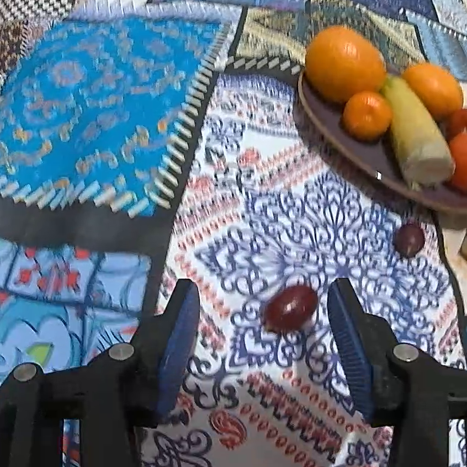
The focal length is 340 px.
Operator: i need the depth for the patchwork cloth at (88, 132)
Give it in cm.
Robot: approx. 20.4 centimeters
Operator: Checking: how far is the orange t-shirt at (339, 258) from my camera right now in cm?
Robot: orange t-shirt not found
